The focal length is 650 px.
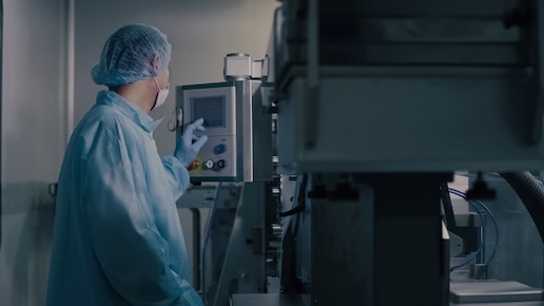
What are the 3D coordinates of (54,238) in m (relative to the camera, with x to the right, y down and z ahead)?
(-0.64, 0.25, 1.91)

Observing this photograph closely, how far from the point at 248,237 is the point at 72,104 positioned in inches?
62.7

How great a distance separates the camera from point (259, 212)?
2.50m

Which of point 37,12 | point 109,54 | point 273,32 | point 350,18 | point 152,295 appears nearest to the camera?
point 350,18

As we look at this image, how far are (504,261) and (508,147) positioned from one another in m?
1.36

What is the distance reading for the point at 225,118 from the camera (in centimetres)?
224

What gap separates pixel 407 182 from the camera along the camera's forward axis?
3.64 feet

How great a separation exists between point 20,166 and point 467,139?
2.22 m

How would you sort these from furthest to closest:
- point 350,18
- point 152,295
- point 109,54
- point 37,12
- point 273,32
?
1. point 37,12
2. point 109,54
3. point 152,295
4. point 273,32
5. point 350,18

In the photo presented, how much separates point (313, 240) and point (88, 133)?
84cm

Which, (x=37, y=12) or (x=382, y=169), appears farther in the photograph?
(x=37, y=12)

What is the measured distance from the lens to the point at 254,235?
2471 millimetres

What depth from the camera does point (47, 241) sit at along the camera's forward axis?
10.5 ft

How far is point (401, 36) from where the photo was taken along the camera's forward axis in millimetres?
971

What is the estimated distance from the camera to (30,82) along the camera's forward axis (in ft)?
9.39

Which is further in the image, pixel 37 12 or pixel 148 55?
pixel 37 12

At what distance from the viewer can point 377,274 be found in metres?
1.10

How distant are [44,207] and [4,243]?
0.68 m

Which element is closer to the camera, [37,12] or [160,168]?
[160,168]

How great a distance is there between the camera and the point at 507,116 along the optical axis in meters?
0.99

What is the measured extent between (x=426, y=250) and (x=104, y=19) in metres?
2.90

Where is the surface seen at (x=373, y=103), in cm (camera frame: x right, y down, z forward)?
(15, -7, 97)

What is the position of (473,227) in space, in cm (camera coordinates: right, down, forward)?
(60, 22, 194)
